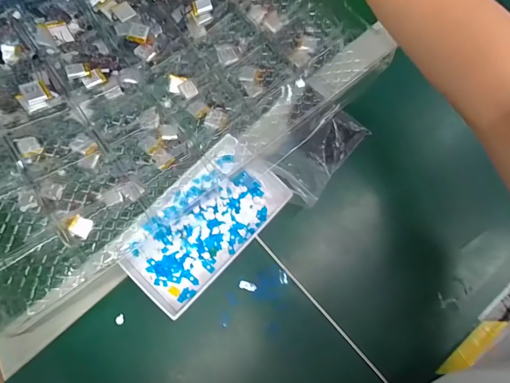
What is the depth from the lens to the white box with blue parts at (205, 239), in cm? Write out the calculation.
Opposite edges: (264, 161), (141, 289)
Real size across the view ≈ 19.2 cm
Size in pixels = √((264 − 141)² + (289 − 161)²) = 178 px
Focal length ≈ 350 px
Distance = focal length × real size ÷ size in pixels = 350 × 19.2 ÷ 178 = 37.8 cm
